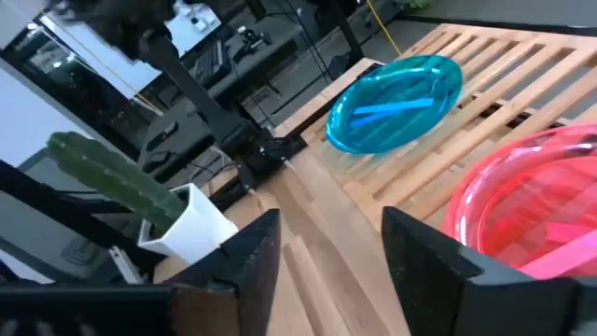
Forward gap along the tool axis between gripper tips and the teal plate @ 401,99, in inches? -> 10.2 in
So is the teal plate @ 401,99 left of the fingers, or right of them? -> right
